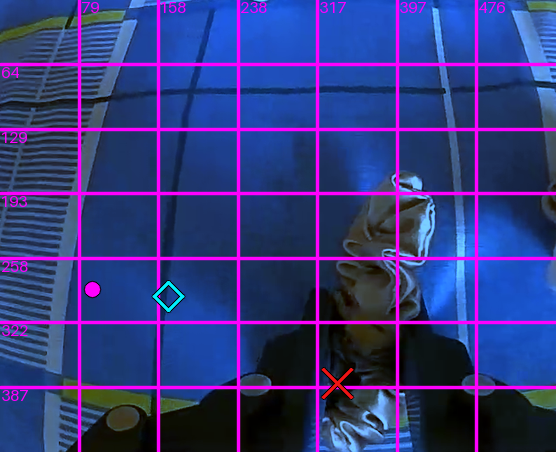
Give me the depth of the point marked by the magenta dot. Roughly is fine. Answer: 136 mm
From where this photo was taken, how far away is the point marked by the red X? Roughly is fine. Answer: 108 mm
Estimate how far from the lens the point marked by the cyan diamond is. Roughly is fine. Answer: 132 mm
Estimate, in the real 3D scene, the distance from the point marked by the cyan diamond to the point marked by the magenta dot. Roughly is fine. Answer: 29 mm
